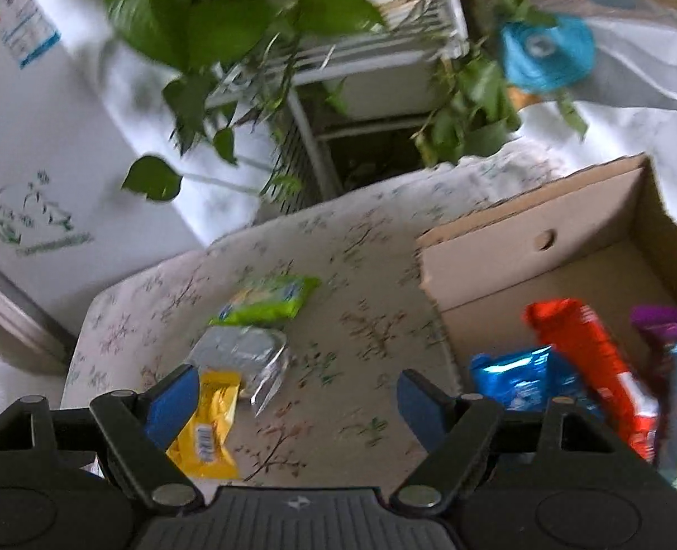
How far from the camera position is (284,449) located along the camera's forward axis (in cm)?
27.2

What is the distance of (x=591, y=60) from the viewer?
1.040 feet

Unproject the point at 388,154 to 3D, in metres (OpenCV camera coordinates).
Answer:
(0.106, -0.248, 0.833)

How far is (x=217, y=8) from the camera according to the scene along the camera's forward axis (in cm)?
22.5

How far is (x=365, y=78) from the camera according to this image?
553mm

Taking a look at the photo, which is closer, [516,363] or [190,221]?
[516,363]

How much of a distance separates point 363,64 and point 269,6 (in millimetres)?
88

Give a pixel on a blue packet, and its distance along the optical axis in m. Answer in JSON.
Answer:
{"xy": [516, 377], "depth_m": 0.167}

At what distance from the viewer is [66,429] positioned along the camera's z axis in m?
0.07

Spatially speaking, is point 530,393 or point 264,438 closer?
point 530,393

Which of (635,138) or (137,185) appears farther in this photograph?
(635,138)

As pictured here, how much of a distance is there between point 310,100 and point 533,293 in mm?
463

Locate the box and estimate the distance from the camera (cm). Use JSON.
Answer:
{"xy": [561, 243], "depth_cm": 26.7}

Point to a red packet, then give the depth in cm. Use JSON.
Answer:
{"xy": [589, 354], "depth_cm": 16.0}

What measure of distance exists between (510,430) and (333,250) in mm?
318

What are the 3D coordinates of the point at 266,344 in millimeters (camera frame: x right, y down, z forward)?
(-54, 52, 306)

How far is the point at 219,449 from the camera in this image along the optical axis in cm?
25.9

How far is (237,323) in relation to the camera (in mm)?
328

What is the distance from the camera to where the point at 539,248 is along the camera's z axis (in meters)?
0.27

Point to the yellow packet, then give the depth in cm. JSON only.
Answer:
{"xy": [209, 427], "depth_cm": 26.6}

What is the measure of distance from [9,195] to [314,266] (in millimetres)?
413
